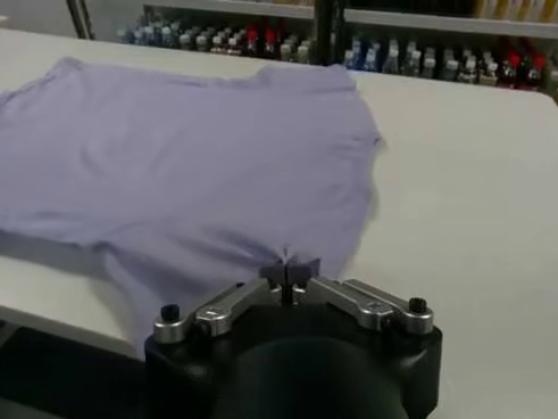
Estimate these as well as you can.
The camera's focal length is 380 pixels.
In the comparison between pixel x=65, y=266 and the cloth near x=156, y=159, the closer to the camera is pixel x=65, y=266.
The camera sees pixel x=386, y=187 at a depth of 43 centimetres.
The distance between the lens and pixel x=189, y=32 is 161 centimetres.
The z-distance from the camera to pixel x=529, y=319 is 30 centimetres.
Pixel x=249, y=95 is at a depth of 60 centimetres.
